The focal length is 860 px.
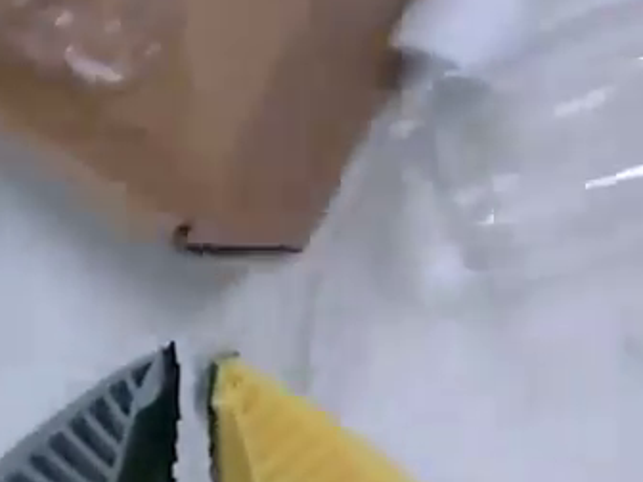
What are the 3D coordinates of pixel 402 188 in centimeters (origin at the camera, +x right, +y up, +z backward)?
(1.9, 1.2, -20.2)

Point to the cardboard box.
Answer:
[268, 14]

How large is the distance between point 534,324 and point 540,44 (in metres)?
0.06

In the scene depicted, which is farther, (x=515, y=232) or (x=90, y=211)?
(x=90, y=211)

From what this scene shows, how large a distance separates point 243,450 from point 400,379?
9.2 centimetres

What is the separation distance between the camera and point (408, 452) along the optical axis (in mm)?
194

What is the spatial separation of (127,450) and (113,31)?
0.514 feet

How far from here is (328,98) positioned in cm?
17.9

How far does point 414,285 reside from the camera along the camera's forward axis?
19.9 centimetres

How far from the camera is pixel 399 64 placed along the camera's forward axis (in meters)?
0.20

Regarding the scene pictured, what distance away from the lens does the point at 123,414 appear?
113 millimetres

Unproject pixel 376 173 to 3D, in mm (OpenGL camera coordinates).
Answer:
(13, 16, -205)

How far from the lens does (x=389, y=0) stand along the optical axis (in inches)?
6.98

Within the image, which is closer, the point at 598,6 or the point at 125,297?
the point at 598,6

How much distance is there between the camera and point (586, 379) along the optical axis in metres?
0.18

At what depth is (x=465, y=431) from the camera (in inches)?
7.43

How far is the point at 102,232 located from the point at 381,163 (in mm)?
88
